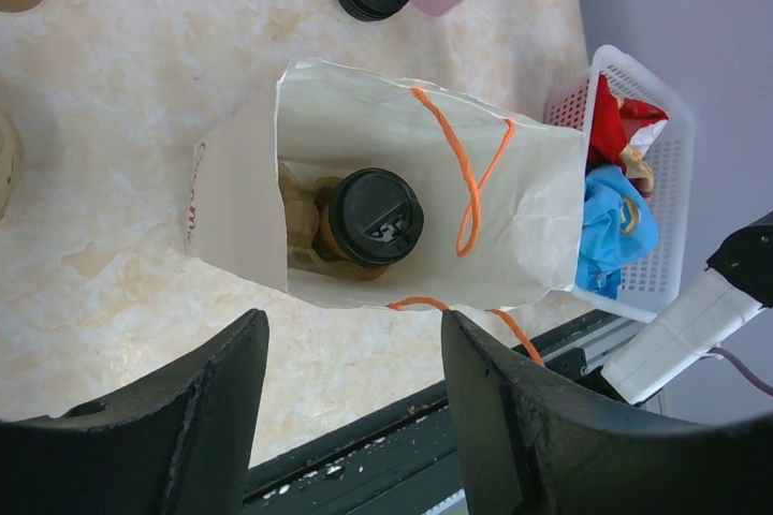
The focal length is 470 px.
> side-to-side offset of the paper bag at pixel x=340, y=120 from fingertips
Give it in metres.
Relative to the jaws, the side-to-side position of the paper bag is 0.010 meters to the left.
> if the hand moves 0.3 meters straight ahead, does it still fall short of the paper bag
No.
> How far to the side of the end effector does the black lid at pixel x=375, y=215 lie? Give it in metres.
The side-to-side move that centers the gripper on the black lid at pixel x=375, y=215 is 0.019 meters to the right.
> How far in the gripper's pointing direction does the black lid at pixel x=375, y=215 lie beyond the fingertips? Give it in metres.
The approach-axis offset between the TCP and the black lid at pixel x=375, y=215 is 0.210 meters.
